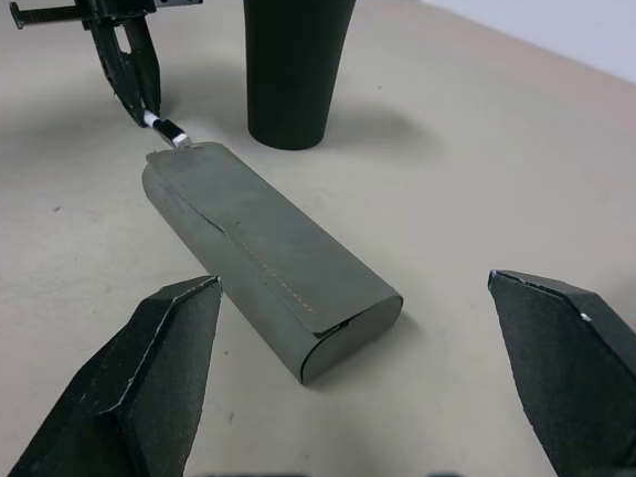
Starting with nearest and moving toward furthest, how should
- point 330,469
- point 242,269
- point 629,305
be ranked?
point 330,469
point 242,269
point 629,305

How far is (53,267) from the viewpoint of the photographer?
0.628ft

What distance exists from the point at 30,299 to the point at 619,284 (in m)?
0.292

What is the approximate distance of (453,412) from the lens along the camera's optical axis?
16.6 cm

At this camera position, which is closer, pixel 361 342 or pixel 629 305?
pixel 361 342

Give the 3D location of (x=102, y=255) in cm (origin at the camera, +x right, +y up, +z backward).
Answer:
(-10.3, -0.8, -20.3)

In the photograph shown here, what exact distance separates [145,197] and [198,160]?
40 millimetres

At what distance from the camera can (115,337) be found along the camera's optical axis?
2.93 inches

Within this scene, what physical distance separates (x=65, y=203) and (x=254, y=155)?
0.119 metres

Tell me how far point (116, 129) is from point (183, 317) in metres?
0.259

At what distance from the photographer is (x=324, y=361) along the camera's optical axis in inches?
6.42

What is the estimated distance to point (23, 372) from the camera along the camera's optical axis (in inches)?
5.92

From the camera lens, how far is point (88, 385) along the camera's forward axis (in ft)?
0.197

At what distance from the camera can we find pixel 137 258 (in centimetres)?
20.5

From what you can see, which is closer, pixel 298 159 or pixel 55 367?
pixel 55 367

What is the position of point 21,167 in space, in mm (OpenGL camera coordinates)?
(-173, 42, -246)

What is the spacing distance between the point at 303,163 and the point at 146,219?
0.362ft

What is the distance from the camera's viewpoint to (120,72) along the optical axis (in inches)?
11.16

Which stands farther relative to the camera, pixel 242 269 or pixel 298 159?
pixel 298 159

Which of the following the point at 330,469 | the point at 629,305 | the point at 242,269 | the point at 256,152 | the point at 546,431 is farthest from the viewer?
the point at 256,152

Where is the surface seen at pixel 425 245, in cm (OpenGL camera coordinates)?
(5.9, -0.4, -24.1)

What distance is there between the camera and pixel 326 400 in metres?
0.162

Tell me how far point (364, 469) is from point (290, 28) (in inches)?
9.07
